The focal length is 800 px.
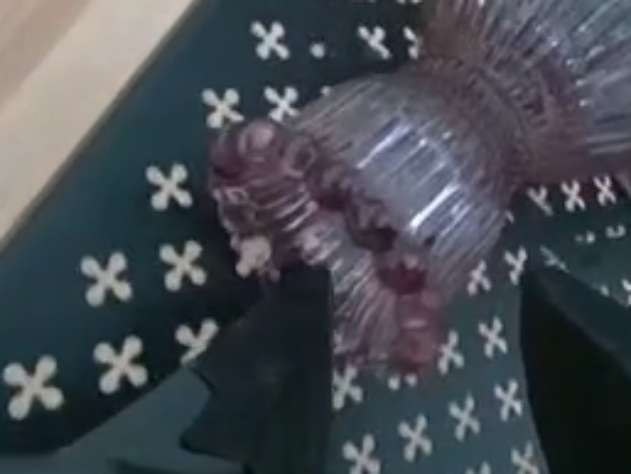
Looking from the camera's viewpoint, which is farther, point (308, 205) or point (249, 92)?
point (249, 92)

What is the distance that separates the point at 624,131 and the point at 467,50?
27 millimetres

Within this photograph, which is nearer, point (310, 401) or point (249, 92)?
point (310, 401)

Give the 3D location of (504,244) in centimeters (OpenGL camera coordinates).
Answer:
(3.7, -0.1, -15.2)

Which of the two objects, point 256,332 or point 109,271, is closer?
point 256,332

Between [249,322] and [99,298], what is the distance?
30 mm

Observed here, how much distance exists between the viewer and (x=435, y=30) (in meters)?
0.120

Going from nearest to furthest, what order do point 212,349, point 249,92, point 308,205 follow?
point 212,349
point 308,205
point 249,92

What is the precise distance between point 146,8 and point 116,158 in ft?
0.578

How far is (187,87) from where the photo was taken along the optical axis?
121mm

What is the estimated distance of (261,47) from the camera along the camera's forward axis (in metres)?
0.130

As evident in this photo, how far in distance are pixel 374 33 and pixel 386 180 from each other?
0.052 metres

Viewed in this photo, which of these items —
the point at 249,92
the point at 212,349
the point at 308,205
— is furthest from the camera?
the point at 249,92

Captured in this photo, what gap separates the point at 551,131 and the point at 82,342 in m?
0.073

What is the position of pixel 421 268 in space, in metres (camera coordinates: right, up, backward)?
(0.014, -0.004, -0.103)

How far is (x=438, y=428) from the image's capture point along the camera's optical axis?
0.444 ft

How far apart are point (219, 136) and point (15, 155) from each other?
0.139m

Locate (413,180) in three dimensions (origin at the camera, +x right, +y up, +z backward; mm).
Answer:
(13, 7, -102)

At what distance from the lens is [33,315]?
0.338 feet

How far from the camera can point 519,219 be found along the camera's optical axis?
0.156m

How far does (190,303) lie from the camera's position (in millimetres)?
115

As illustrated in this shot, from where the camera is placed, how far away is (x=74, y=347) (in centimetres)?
10.5

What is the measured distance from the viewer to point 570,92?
0.375 feet
